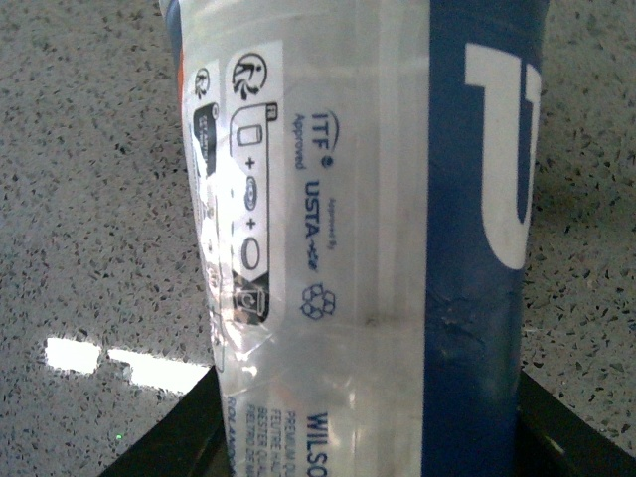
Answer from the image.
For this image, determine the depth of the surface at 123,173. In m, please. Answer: 0.142
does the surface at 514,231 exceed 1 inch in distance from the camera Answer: yes
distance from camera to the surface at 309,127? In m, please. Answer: 0.058
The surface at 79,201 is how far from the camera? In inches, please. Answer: 5.8
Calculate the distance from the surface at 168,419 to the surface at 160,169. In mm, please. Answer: 96
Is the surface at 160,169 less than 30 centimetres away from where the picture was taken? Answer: yes
